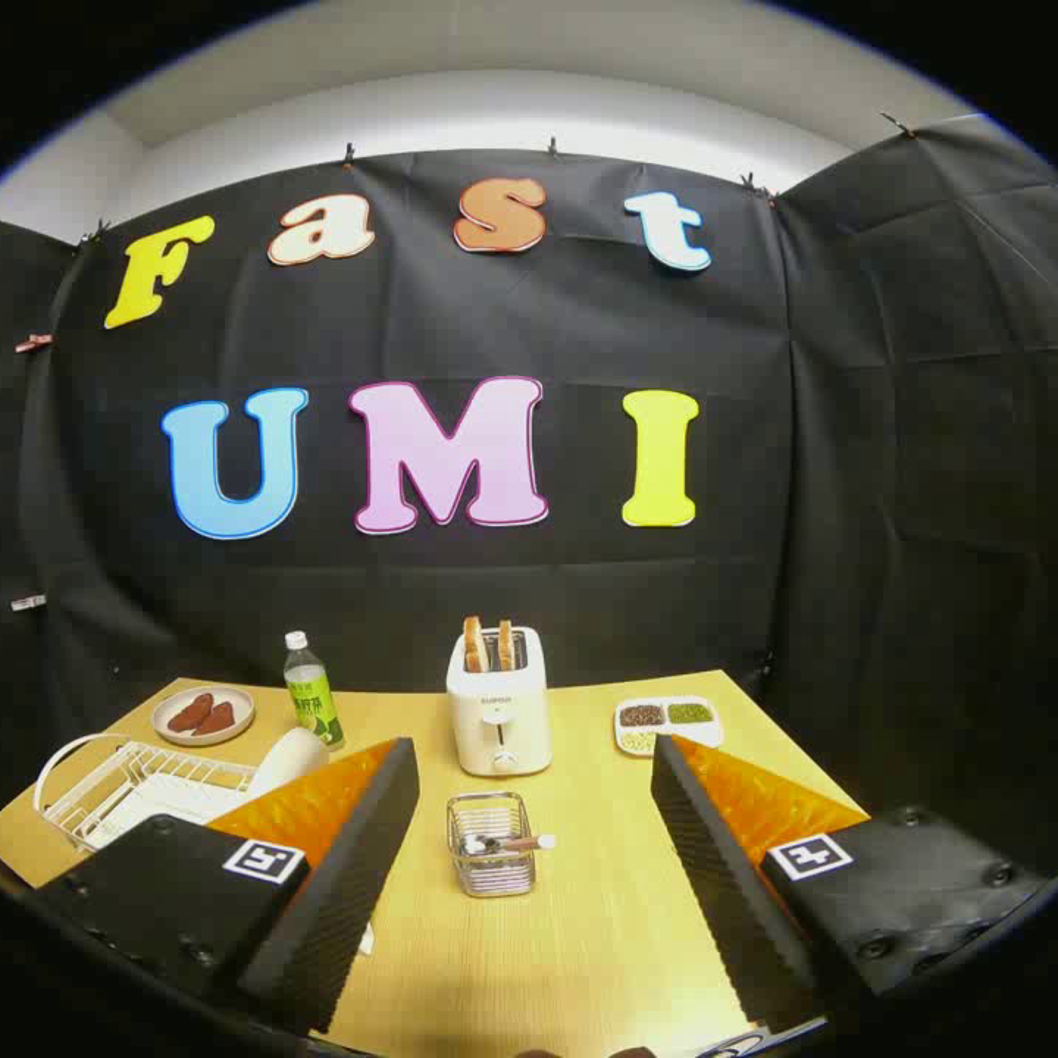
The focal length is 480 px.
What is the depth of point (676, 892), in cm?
32.5
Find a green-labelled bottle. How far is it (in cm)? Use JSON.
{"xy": [304, 673], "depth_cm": 56.3}
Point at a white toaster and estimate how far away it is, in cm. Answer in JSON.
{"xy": [501, 710], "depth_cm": 51.5}
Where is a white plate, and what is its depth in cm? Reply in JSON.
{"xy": [219, 692], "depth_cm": 69.3}
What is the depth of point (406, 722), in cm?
69.4
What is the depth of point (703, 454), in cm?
89.9
